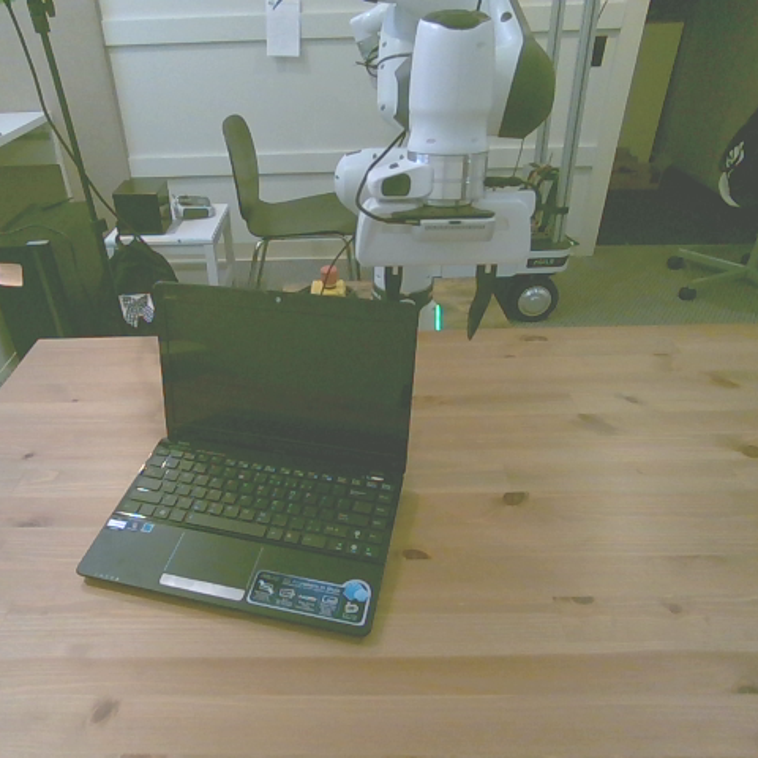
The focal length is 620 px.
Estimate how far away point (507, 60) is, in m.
0.67
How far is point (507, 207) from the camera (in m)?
0.68
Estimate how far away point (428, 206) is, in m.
0.67
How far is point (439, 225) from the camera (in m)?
0.69
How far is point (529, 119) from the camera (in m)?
0.69
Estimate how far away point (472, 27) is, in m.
0.58
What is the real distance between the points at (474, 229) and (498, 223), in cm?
2.7
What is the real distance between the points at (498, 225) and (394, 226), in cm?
11.6
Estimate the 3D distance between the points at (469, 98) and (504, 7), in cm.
22.9
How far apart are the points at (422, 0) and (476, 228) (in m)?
0.34
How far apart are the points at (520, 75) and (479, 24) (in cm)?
10.8
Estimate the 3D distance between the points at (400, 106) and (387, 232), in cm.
13.7
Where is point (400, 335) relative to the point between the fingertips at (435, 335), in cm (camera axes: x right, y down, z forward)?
-4.5, 0.1, -1.1
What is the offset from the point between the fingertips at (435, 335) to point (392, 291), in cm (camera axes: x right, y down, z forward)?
-5.8, -5.0, -3.7
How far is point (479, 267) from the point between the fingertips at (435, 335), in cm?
10.0
